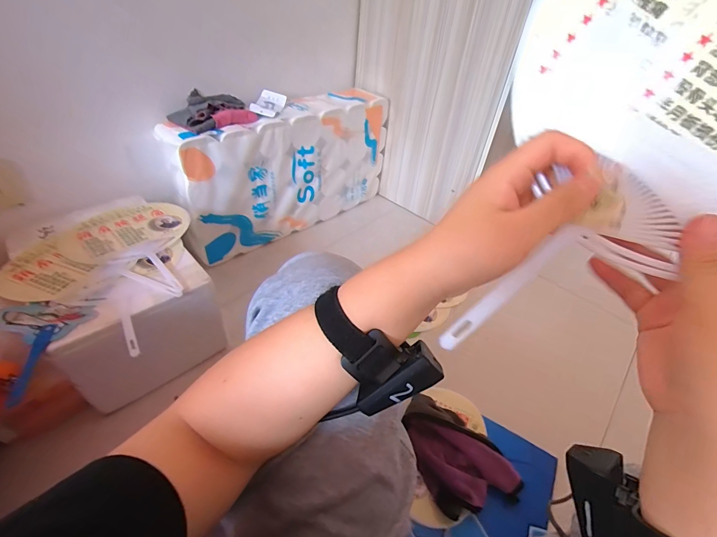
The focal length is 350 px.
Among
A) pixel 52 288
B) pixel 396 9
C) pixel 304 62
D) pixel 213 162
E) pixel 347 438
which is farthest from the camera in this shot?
pixel 304 62

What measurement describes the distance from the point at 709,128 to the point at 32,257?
2.847 feet

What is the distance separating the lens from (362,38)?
102.9 centimetres

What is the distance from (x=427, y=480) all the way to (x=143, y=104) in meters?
0.890

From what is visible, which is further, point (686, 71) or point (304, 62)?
point (304, 62)

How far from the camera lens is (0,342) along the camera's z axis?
1.632 feet

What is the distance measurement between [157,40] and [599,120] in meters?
0.787

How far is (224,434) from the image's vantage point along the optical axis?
24.8 centimetres

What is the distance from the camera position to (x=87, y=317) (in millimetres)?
540

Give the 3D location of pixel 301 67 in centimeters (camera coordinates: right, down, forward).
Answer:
(-16.5, -58.8, 103.4)

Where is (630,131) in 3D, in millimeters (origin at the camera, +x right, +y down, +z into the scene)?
(154, -78, 199)

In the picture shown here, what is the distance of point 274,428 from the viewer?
0.250 meters

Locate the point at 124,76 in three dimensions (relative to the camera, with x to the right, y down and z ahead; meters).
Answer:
(-0.424, -0.347, 0.639)

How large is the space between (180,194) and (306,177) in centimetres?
32.4

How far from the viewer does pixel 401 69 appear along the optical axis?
0.970 m

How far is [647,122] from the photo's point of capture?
0.194 m

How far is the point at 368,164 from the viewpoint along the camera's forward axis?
112.2 centimetres

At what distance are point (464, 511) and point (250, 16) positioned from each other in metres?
1.142

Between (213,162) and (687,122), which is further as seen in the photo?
(213,162)

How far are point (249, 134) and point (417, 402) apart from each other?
2.217 feet

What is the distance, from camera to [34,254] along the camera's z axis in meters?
0.618

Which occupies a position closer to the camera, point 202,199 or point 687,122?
point 687,122

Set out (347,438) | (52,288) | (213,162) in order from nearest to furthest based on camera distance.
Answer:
1. (347,438)
2. (52,288)
3. (213,162)
